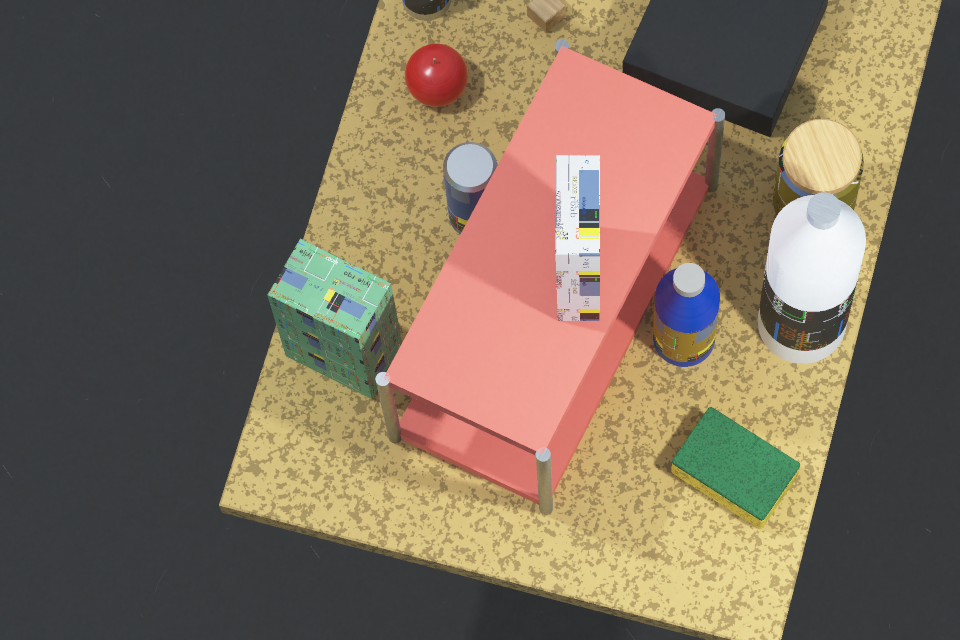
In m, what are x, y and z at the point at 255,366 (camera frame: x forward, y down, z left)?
(3.728, 0.058, 0.278)

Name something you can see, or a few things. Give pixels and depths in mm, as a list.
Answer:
- block (546, 13): 3093 mm
- box (335, 317): 2828 mm

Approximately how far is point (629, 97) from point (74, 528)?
1108mm

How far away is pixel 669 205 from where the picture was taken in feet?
9.359

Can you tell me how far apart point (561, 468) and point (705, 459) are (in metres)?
0.141

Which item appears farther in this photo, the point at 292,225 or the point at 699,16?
the point at 292,225

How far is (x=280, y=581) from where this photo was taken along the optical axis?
3.636 metres

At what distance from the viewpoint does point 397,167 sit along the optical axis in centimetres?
307.4

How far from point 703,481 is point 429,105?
0.487 m

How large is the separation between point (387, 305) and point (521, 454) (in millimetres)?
211

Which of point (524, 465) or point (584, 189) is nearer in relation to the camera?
point (584, 189)

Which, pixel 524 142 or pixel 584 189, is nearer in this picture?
pixel 584 189

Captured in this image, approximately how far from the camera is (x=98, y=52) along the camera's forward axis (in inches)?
152.64

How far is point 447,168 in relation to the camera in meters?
2.926

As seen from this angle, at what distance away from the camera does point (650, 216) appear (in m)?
2.850

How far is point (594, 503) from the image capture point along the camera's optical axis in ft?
9.674

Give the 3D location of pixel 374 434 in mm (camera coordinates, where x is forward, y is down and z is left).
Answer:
(2980, 113, 104)

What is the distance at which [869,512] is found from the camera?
3638mm
